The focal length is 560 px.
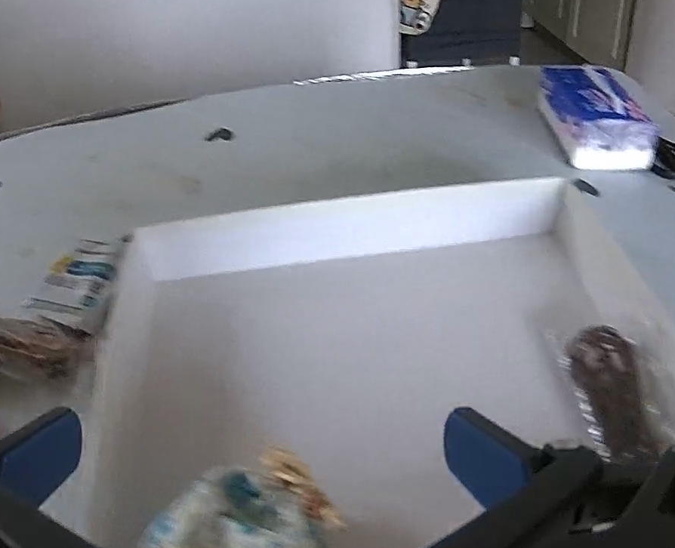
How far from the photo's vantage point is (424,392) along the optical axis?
0.321m

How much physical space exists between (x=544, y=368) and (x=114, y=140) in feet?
1.553

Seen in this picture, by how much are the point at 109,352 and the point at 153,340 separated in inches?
2.60

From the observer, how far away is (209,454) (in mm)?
295

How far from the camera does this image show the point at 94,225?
0.452m

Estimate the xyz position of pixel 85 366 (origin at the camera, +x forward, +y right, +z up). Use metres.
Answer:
(0.343, -0.166, -0.062)

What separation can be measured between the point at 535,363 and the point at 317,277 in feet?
0.522

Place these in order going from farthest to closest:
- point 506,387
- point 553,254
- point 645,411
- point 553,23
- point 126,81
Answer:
point 553,23, point 126,81, point 553,254, point 506,387, point 645,411

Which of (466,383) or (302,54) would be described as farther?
(302,54)

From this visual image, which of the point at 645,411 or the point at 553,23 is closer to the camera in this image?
the point at 645,411

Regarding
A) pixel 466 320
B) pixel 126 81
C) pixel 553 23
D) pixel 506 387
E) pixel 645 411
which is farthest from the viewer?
pixel 553 23

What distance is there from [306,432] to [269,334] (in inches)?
3.01

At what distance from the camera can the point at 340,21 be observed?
133.5 cm

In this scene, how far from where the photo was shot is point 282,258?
1.307 feet

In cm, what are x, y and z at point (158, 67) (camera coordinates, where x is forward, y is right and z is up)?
(132.2, -44.8, 53.4)

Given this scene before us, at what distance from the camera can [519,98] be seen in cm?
57.9

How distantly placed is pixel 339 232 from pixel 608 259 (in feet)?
0.618

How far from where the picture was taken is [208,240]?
378mm

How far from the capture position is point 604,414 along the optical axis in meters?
0.284

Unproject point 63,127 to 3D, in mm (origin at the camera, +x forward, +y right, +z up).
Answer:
(586, -316, 173)

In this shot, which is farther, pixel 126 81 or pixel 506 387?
pixel 126 81

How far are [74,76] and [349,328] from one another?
1275 millimetres

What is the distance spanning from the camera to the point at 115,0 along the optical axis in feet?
3.859
